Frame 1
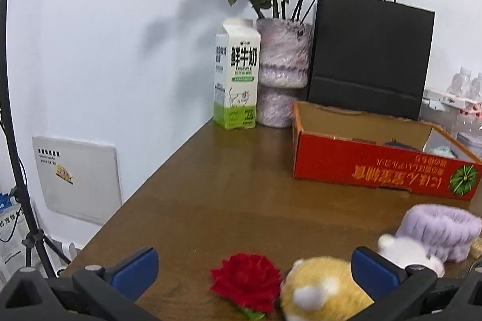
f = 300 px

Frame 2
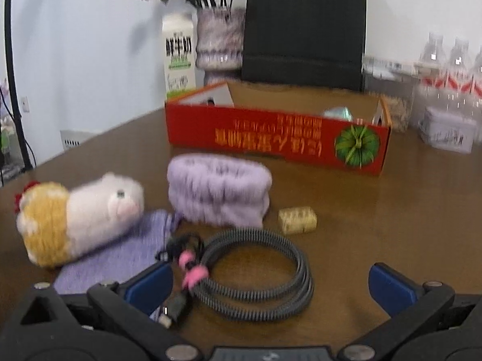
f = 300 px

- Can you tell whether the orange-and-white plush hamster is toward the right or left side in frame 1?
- Right
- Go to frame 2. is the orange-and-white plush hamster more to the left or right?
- Left
